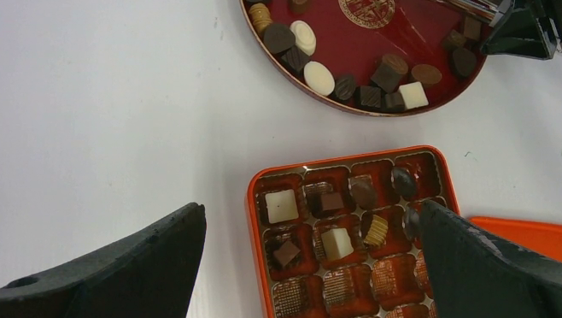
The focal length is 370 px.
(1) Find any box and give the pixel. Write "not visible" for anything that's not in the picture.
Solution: [253, 238]
